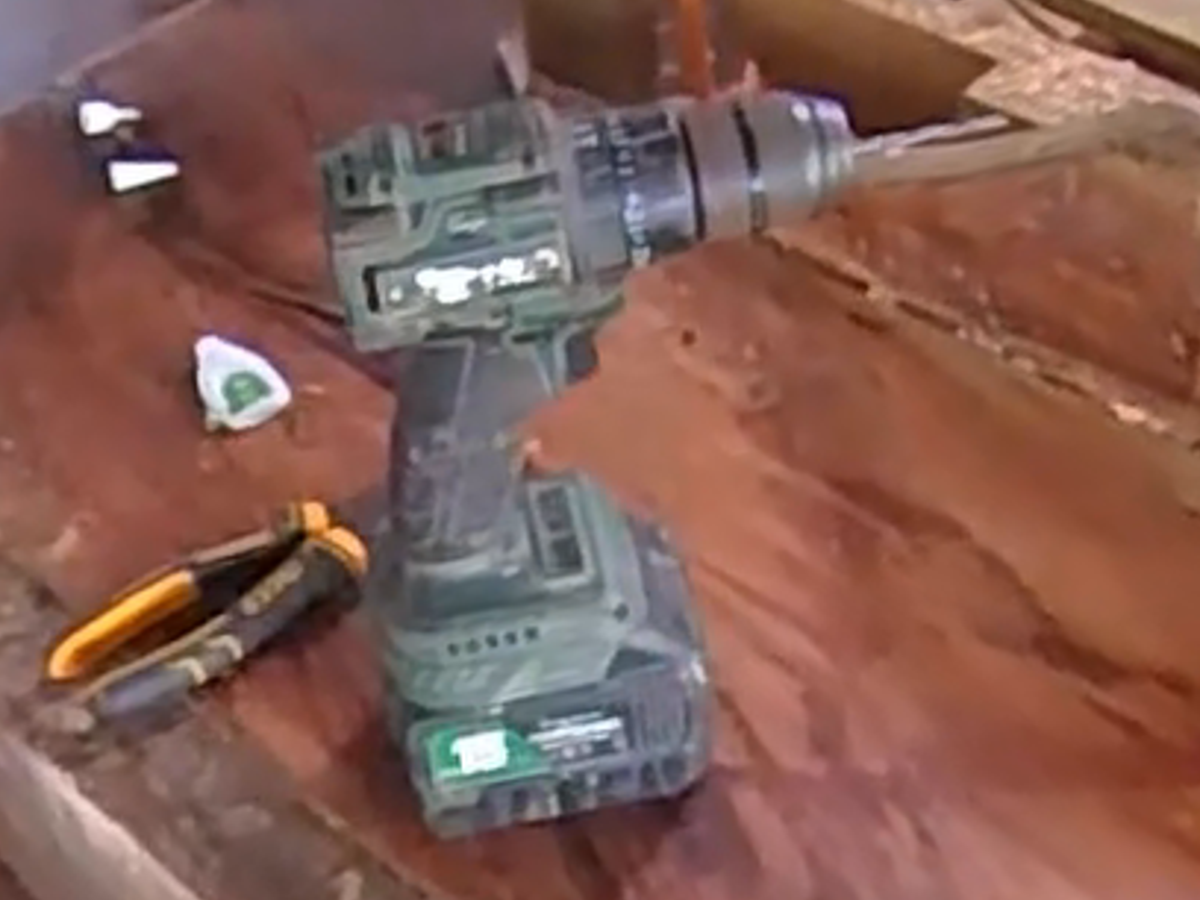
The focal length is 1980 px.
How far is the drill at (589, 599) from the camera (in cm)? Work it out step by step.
Endpoints: (644, 105), (644, 805)
Actual span ≈ 22.9 cm
Apparent span = 805 − 105 = 700 px
Depth = focal length × actual span ÷ apparent span = 1980 × 22.9 ÷ 700 = 64.8 cm
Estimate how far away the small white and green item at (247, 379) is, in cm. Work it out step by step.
Endpoints: (194, 388), (291, 388)
Actual span ≈ 4.4 cm
Apparent span = 291 − 194 = 97 px
Depth = focal length × actual span ÷ apparent span = 1980 × 4.4 ÷ 97 = 89.8 cm
